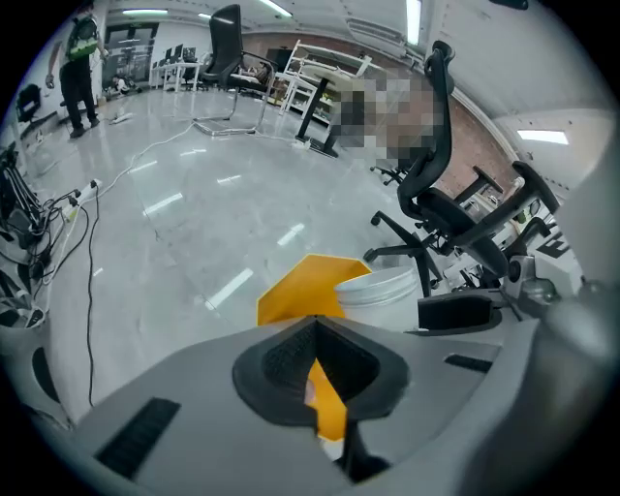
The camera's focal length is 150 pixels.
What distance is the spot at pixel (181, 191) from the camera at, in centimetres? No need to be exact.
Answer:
48 cm
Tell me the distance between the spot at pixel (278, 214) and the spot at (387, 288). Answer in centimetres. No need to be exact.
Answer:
60 cm
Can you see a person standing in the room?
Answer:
Yes, a person is standing in the background on the left.
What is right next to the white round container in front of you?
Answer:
A flat yellow-orange object is right next to it.
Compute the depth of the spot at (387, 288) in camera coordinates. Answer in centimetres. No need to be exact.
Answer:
10 cm
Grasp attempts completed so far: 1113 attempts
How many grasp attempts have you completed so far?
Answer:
1113 attempts
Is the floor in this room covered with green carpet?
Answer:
No, the floor is smooth, shiny and grey.
